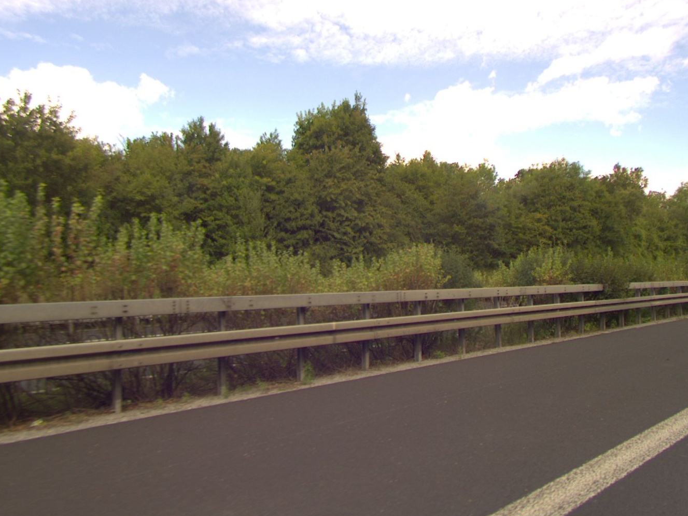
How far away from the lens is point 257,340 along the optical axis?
22.0 feet

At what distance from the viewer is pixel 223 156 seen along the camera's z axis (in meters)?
32.8

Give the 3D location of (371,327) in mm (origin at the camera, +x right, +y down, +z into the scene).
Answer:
(423, 1050, 8112)

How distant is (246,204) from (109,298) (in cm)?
2482

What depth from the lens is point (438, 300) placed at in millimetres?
10807

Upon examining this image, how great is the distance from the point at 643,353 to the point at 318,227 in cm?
2870

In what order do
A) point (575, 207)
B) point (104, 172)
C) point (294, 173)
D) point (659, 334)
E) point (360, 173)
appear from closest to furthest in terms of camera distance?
point (659, 334) < point (104, 172) < point (294, 173) < point (360, 173) < point (575, 207)

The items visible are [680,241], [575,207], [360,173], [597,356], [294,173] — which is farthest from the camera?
[680,241]

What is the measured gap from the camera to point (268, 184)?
3517 centimetres

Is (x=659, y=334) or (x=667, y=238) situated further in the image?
(x=667, y=238)

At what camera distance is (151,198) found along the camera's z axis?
2839cm

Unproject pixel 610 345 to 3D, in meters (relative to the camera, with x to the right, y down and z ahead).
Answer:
(5.12, 1.62, 10.04)

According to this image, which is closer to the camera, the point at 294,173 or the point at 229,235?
the point at 229,235

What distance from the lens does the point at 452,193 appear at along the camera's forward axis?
1791 inches

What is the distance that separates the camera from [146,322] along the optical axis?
8124mm

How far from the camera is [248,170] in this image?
32364 millimetres

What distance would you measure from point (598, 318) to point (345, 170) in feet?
81.6

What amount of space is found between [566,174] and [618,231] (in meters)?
10.1

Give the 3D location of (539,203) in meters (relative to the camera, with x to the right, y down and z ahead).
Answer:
(20.88, -5.57, 55.61)

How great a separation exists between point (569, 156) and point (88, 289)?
65727 mm

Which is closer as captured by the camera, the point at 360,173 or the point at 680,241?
the point at 360,173

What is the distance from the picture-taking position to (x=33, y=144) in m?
22.2

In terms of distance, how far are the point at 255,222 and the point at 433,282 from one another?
2142cm
